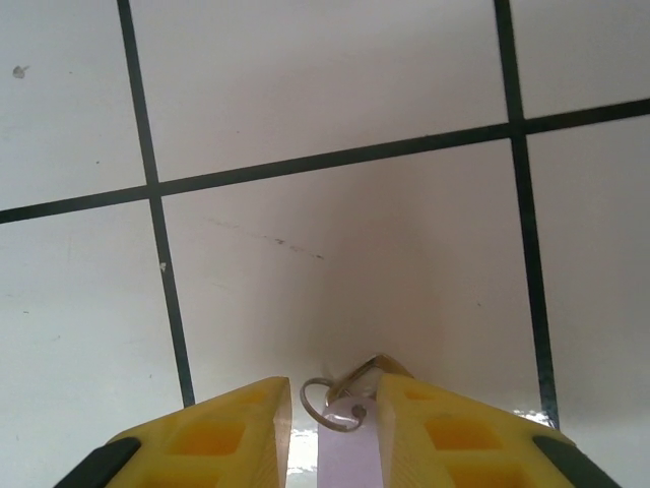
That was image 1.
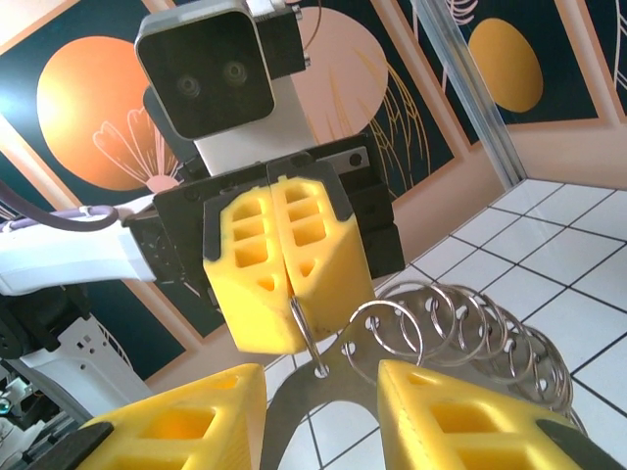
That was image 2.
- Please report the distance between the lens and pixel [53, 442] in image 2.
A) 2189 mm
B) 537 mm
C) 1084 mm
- C)
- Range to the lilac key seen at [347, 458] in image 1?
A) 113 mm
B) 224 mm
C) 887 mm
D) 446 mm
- A)
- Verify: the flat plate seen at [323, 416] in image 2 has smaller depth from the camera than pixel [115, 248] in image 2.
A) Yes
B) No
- B)
